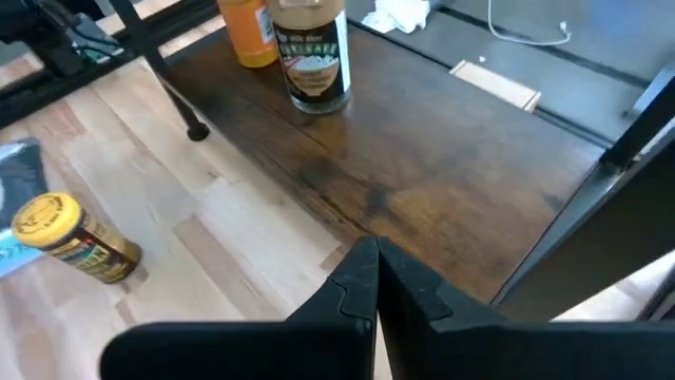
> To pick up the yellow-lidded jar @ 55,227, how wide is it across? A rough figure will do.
~5 cm
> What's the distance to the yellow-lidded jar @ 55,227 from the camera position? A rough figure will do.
~28 cm
